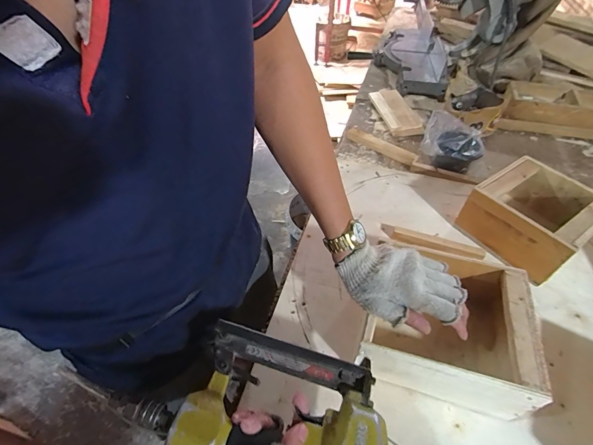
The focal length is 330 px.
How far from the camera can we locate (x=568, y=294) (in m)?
0.547

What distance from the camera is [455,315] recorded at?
0.381m

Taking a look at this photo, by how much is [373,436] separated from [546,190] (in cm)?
56.8

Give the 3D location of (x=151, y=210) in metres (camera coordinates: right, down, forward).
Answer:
(-0.133, -0.011, 0.294)

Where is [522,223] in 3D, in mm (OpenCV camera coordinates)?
(359, 2, 532)

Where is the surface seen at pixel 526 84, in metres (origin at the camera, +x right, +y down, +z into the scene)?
(0.674, -0.404, 0.982)

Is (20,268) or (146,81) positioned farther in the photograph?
(20,268)

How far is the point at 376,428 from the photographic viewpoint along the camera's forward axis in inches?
12.71

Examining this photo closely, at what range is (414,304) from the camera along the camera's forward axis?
15.53 inches

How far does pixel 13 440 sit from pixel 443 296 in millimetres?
448

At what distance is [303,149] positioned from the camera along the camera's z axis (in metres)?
0.388

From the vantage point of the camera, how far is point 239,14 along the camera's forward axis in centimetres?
24.6

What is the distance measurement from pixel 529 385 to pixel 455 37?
1177 millimetres

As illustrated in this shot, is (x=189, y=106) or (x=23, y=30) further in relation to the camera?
(x=189, y=106)

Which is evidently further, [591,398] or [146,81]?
[591,398]

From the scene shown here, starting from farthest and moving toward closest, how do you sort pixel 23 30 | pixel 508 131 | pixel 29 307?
1. pixel 508 131
2. pixel 29 307
3. pixel 23 30

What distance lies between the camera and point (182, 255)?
334 mm

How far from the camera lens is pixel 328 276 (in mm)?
565

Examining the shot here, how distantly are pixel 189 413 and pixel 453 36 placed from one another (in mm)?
1350

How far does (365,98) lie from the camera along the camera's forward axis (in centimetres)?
103.9

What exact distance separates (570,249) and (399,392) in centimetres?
32.6

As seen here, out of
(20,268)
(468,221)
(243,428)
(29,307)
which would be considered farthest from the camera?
(468,221)

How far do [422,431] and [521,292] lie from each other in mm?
221
